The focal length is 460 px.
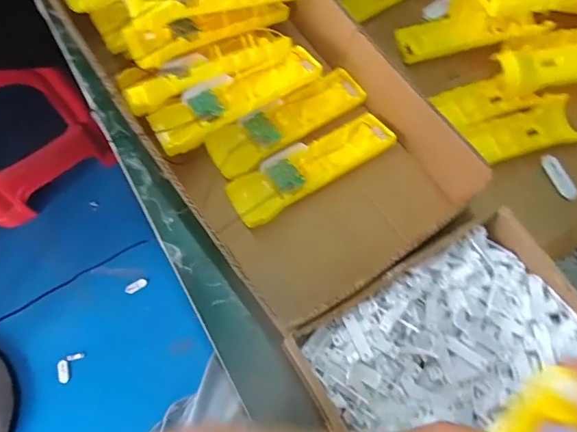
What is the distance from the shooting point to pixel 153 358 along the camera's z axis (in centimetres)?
116.5

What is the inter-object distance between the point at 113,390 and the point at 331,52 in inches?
39.20

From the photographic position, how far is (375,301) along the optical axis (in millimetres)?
359

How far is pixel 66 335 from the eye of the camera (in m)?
1.074

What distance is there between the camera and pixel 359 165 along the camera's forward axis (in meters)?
0.429

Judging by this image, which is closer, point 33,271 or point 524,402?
point 524,402

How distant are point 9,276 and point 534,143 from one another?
50.72 inches

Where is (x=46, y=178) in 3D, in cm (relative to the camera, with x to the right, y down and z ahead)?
(-60.7, -9.5, 115.2)

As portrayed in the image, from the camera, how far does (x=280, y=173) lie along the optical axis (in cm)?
41.5

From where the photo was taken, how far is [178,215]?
44.3 centimetres

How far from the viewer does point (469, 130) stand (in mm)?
458

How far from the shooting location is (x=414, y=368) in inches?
14.06

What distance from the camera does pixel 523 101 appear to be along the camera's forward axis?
46.7 cm

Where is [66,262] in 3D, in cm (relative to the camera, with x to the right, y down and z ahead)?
(-60.9, 12.7, 126.3)

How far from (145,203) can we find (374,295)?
0.779 ft

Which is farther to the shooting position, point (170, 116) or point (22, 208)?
point (22, 208)

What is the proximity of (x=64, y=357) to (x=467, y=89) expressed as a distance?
3.419ft

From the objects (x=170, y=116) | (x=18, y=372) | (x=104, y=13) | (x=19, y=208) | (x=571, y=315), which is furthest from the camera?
(x=19, y=208)

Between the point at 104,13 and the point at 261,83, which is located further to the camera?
the point at 104,13

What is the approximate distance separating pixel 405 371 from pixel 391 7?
400 mm

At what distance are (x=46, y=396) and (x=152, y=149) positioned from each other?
0.932m

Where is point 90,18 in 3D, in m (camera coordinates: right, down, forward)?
(-0.201, -0.200, 0.464)

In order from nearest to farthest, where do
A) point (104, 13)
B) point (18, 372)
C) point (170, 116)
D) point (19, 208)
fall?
point (170, 116) → point (104, 13) → point (18, 372) → point (19, 208)
